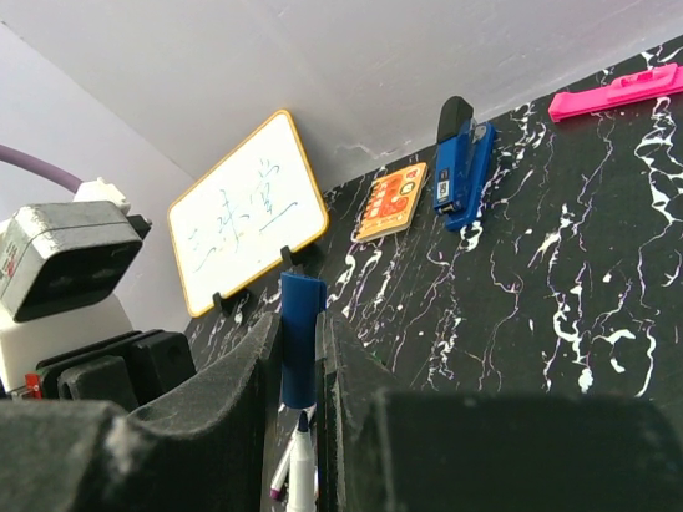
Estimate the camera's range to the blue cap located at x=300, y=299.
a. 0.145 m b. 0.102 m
a.
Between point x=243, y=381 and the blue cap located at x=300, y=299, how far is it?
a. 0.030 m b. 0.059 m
b.
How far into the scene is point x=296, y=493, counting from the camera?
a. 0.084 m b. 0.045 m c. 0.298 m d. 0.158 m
d.
